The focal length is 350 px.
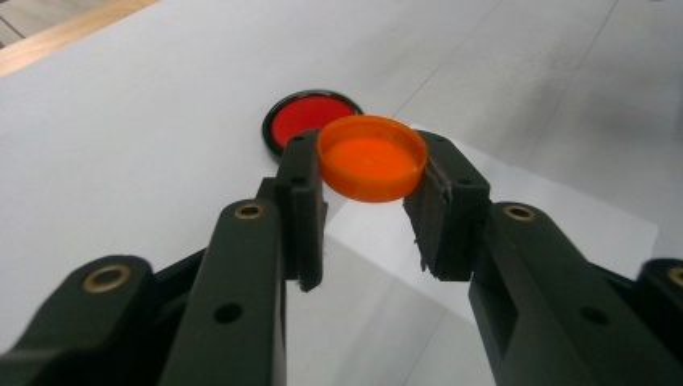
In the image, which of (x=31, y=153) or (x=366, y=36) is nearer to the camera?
(x=31, y=153)

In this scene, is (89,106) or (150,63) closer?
(89,106)

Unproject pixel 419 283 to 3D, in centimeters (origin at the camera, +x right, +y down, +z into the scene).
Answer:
(3.9, 4.6, 17.7)

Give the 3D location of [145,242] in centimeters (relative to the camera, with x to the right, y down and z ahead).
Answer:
(-11.0, 2.7, 19.5)

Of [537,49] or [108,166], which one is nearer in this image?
[108,166]

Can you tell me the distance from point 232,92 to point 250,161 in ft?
0.252

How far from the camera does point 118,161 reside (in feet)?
0.763

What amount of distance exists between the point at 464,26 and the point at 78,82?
34.0cm

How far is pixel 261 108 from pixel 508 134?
0.176 metres

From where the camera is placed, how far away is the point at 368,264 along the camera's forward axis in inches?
7.25

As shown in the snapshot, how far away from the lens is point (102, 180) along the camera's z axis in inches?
8.78

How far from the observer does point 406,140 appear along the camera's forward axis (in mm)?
86

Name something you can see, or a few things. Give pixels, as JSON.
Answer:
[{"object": "small orange cap", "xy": [371, 151]}]

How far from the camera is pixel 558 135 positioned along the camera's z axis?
0.774ft

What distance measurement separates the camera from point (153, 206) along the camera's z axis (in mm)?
210

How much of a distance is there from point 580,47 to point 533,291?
13.12 inches

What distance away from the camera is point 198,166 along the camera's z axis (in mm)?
228

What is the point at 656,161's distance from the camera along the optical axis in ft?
0.720
